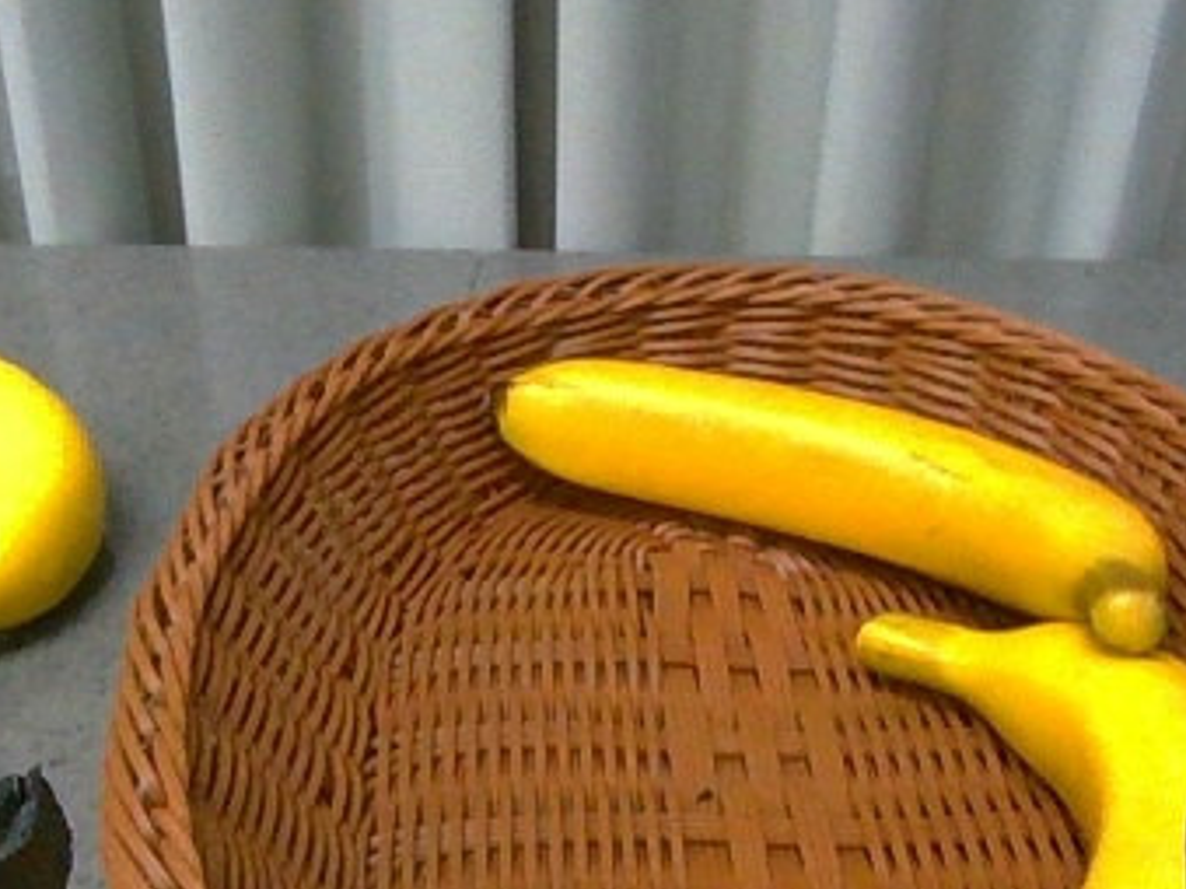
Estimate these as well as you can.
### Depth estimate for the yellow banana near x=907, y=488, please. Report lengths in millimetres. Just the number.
350

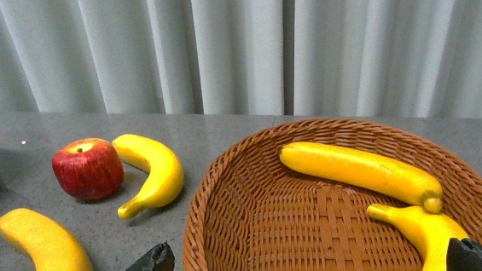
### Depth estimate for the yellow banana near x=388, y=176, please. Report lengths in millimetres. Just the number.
344

